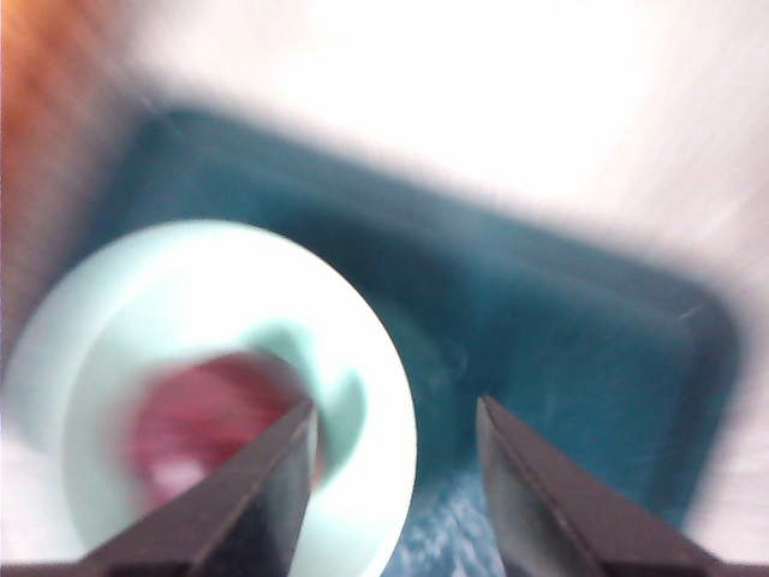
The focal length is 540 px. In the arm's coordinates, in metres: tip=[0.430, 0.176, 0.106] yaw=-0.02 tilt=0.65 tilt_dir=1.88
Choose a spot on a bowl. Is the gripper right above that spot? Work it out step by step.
Bowl: pixel (371, 398)
Spot straight below the gripper: (445, 418)
Gap right in the picture: about -0.022 m
Gap up in the picture: about 0.007 m
Picture right, in the arm's axes = (cos(yaw), sin(yaw)) = (cos(-0.02), sin(-0.02)) = (1.000, -0.020)
Picture up, in the arm's axes = (-sin(yaw), cos(yaw)) = (0.020, 1.000)
Move = gap right * picture right + gap up * picture up = -0.022 * (1.000, -0.020) + 0.007 * (0.020, 1.000) = (-0.022, 0.007) m
Target = tip + move = (0.430, 0.176) + (-0.022, 0.007) = (0.408, 0.183) m
Length of the move = sqrt((-0.022)^2 + 0.007^2) = 0.023 m
Lined up (within 0.02 m)? 0.023 >= 0.02, so no
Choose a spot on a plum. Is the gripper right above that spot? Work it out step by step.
Plum: pixel (198, 427)
Spot straight below the gripper: (445, 418)
Gap right in the picture: about -0.075 m
Gap up in the picture: about -0.003 m
Picture right, in the arm's axes = (cos(yaw), sin(yaw)) = (cos(-0.02), sin(-0.02)) = (1.000, -0.020)
Picture up, in the arm's axes = (-sin(yaw), cos(yaw)) = (0.020, 1.000)
Move = gap right * picture right + gap up * picture up = -0.075 * (1.000, -0.020) + (-0.003) * (0.020, 1.000) = (-0.075, -0.002) m
Target = tip + move = (0.430, 0.176) + (-0.075, -0.002) = (0.355, 0.174) m
Length of the move = sqrt((-0.075)^2 + (-0.002)^2) = 0.075 m
Lined up (within 0.02 m)? 0.075 >= 0.02, so no
